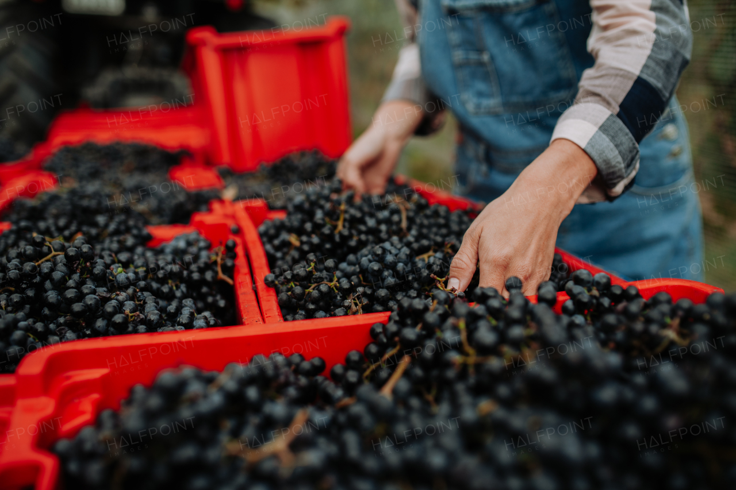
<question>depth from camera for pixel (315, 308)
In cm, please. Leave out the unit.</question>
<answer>51.6</answer>
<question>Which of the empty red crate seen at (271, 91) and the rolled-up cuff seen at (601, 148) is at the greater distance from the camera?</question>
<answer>empty red crate</answer>
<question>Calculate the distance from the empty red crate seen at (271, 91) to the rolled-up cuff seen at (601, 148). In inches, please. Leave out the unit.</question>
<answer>32.4</answer>
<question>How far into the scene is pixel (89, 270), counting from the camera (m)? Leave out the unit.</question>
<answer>0.522</answer>
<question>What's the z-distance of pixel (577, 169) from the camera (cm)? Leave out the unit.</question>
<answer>52.9</answer>
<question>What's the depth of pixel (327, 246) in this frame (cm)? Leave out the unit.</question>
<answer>60.3</answer>
